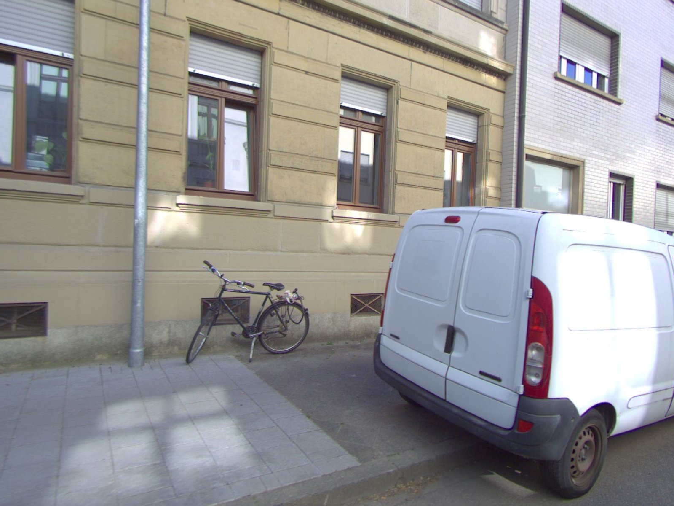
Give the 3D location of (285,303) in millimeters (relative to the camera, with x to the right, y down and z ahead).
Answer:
(-669, 622, 5300)

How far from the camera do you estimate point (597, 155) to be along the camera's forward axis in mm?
9753

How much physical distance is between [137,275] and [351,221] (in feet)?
10.4

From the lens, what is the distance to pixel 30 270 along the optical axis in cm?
426

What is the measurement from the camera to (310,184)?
605cm

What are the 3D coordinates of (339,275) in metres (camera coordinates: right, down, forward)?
(0.03, 0.33, 6.28)

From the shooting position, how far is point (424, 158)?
281 inches

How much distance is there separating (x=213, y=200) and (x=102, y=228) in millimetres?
1298

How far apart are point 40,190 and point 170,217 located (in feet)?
4.38

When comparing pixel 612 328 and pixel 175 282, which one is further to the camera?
pixel 175 282

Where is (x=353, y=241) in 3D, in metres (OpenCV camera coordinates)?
(0.26, -0.17, 6.48)

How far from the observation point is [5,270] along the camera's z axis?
13.6 ft

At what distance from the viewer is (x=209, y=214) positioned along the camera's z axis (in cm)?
529

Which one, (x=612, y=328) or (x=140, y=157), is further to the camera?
(x=140, y=157)

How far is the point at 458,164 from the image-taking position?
8505 mm

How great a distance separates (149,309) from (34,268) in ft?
4.00

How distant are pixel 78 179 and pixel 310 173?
2.94 m

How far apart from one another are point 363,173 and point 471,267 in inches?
370

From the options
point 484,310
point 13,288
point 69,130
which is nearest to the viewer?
point 484,310

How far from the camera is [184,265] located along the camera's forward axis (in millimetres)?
5101

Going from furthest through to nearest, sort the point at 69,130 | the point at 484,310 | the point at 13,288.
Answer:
the point at 69,130 > the point at 13,288 > the point at 484,310

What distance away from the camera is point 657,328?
306 centimetres

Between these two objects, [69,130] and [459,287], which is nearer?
[459,287]
